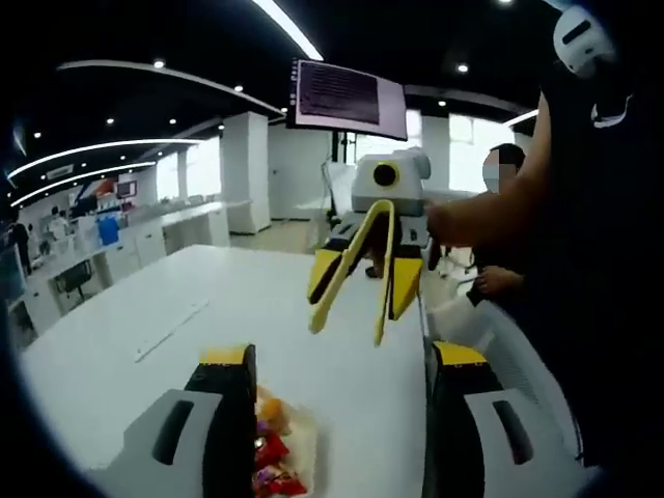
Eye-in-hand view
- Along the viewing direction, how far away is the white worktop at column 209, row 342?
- 397 millimetres
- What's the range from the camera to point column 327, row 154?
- 4458 millimetres
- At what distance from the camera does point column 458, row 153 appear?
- 3806 millimetres
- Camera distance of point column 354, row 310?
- 545 millimetres
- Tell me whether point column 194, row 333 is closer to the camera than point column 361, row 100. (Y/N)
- Y
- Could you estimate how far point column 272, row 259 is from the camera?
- 872 millimetres
